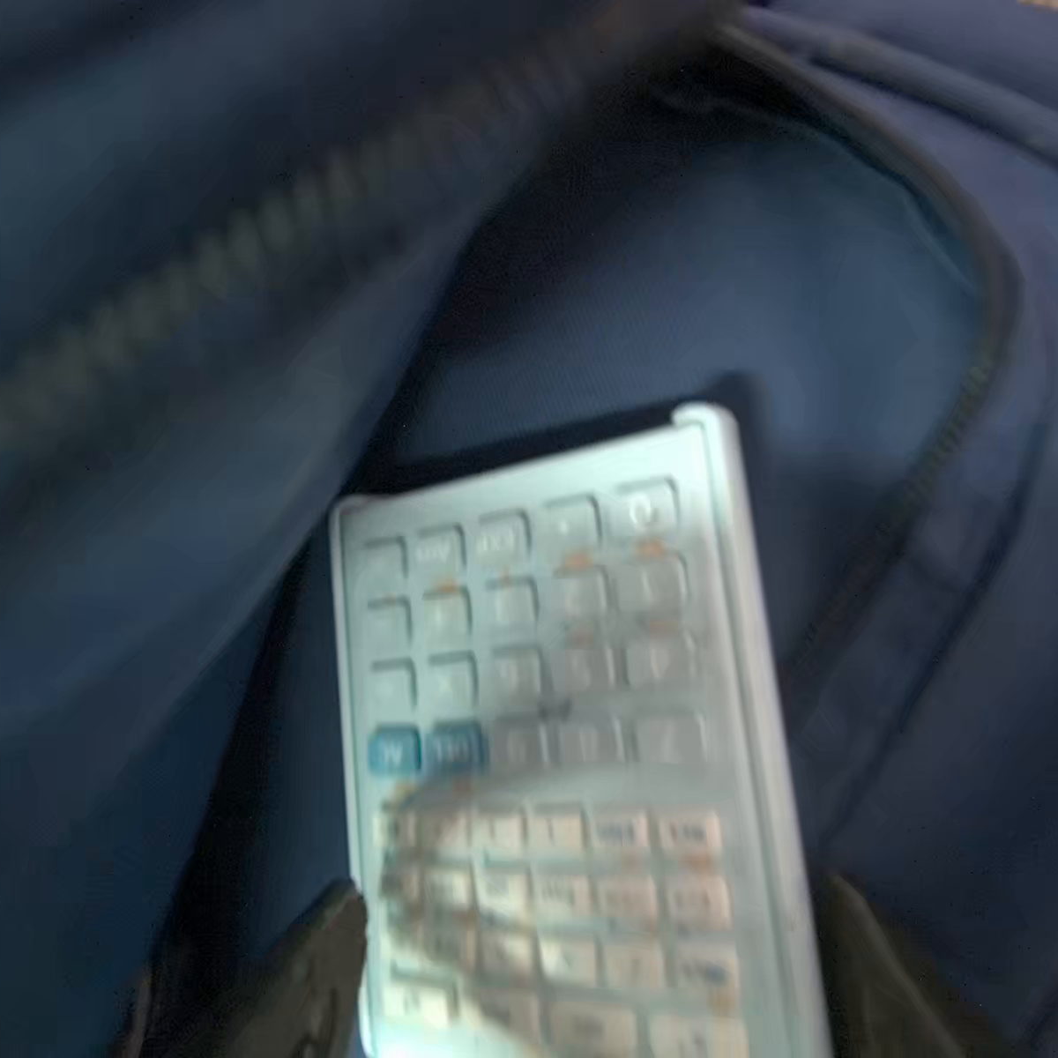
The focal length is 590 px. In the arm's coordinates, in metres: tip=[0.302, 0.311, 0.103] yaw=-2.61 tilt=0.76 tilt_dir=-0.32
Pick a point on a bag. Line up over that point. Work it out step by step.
Bag: pixel (937, 174)
Where the gripper would land: (580, 869)
Gap right in the picture ≈ 0.054 m
Gap up in the picture ≈ 0.099 m
Picture right, in the arm's axes = (cos(yaw), sin(yaw)) = (cos(-2.61), sin(-2.61)) = (-0.862, -0.507)
Picture up, in the arm's axes = (-sin(yaw), cos(yaw)) = (0.507, -0.862)
Move = gap right × picture right + gap up × picture up = 0.054 × (-0.862, -0.507) + 0.099 × (0.507, -0.862) = (0.004, -0.113) m
Target = tip + move = (0.302, 0.311) + (0.004, -0.113) = (0.306, 0.198) m
Distance to move = √(0.004² + (-0.113)²) = 0.113 m
Lined up already (within 0.02 m)? 0.113 ≥ 0.02, so no
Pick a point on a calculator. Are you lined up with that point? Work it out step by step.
Calculator: pixel (578, 861)
Where the gripper would land: (580, 869)
Gap right in the picture ≈ 0.002 m
Gap up in the picture ≈ 0.003 m
Picture right, in the arm's axes = (cos(yaw), sin(yaw)) = (cos(-2.61), sin(-2.61)) = (-0.862, -0.507)
Picture up, in the arm's axes = (-sin(yaw), cos(yaw)) = (0.507, -0.862)
Move = gap right × picture right + gap up × picture up = 0.002 × (-0.862, -0.507) + 0.003 × (0.507, -0.862) = (0.000, -0.004) m
Target = tip + move = (0.302, 0.311) + (0.000, -0.004) = (0.302, 0.307) m
Distance to move = √(0.000² + (-0.004)²) = 0.004 m
Lined up (within 0.02 m)? 0.004 < 0.02, so yes
